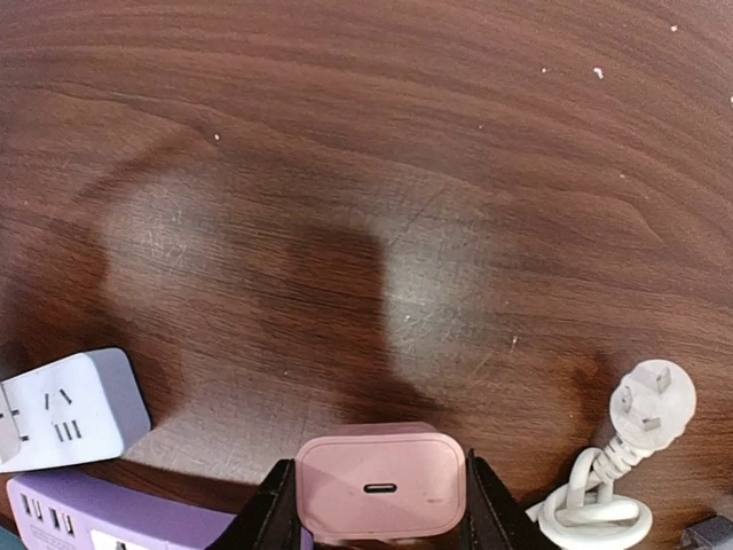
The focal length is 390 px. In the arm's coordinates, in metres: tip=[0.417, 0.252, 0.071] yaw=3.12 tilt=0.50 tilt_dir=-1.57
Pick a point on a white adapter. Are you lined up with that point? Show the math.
White adapter: pixel (72, 411)
Spot straight below the gripper: (378, 480)
Offset right in the image ≈ -0.124 m
Offset up in the image ≈ 0.002 m
Image right, in the arm's axes = (cos(yaw), sin(yaw)) = (cos(3.12), sin(3.12)) = (-1.000, 0.022)
Image up, in the arm's axes = (-sin(yaw), cos(yaw)) = (-0.022, -1.000)
Move = offset right · image right + offset up · image up = -0.124 · (-1.000, 0.022) + 0.002 · (-0.022, -1.000) = (0.124, -0.005) m
New position = tip + move = (0.417, 0.252) + (0.124, -0.005) = (0.541, 0.247) m
Length of the move = √(0.124² + (-0.005)²) = 0.124 m
Lined up (within 0.02 m)? 0.124 ≥ 0.02, so no
